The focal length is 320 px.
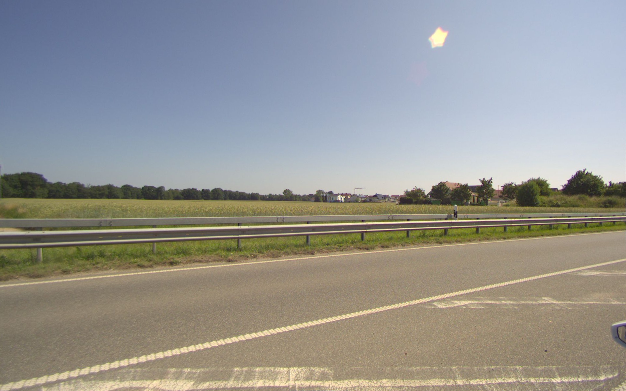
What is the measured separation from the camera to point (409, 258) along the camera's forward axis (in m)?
7.69

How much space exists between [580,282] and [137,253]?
8.72 meters

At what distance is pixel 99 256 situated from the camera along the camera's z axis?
652cm

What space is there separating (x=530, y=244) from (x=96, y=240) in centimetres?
1232

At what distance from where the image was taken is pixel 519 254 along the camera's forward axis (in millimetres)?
8663

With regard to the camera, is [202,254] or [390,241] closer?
[202,254]

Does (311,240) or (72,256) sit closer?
(72,256)

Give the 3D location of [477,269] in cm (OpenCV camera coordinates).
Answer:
(337, 143, 668)

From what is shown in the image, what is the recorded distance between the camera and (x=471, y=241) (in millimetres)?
11041

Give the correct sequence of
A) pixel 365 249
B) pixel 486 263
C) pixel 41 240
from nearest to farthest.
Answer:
pixel 41 240 → pixel 486 263 → pixel 365 249

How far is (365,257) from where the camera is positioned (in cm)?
775

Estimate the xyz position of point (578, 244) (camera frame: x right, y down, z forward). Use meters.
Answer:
(8.86, 1.52, 10.80)

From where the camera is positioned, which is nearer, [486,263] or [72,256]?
[72,256]

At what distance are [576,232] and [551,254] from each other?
8063 mm

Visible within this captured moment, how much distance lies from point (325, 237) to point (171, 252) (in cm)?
556

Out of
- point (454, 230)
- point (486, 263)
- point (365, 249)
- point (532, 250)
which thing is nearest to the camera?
point (486, 263)

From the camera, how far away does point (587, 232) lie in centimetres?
1480

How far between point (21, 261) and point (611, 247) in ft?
51.0

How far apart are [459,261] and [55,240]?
847cm

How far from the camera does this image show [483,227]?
48.5 feet

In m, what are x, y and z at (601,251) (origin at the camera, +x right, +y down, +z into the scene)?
(8.42, 1.52, 9.45)

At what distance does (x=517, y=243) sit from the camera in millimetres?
10526

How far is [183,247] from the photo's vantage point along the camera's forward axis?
26.3 ft
